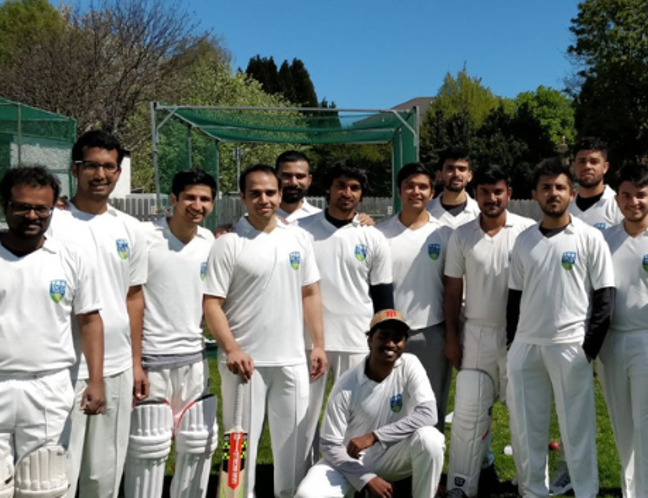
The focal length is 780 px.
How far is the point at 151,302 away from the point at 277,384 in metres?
0.80

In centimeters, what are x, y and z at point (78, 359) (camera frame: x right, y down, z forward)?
(-111, 50, 358)

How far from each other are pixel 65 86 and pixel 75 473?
2702 cm

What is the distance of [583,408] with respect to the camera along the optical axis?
4.09 m

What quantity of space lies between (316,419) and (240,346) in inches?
29.1

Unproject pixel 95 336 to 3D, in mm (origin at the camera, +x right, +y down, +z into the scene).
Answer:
(-999, 384, 3467)

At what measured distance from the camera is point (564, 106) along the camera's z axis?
65109 mm

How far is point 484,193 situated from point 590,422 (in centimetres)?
145

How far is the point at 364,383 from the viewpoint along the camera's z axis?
4.28m

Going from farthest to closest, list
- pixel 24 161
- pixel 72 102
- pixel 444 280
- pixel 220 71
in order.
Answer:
1. pixel 220 71
2. pixel 72 102
3. pixel 24 161
4. pixel 444 280

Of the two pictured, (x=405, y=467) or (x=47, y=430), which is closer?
(x=47, y=430)

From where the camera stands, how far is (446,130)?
1520 inches

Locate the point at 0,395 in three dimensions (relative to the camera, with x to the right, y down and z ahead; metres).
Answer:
(-1.29, 0.59, 3.17)

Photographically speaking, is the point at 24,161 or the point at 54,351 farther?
the point at 24,161

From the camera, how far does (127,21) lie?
94.9 feet

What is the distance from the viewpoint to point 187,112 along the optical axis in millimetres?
10065

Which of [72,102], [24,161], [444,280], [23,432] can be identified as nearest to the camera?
[23,432]

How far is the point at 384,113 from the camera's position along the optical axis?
9.18 metres

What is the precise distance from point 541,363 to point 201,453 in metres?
1.87

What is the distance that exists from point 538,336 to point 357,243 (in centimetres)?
120

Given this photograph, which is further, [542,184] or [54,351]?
[542,184]

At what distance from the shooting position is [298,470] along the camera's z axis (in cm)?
435

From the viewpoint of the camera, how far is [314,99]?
56.8 meters
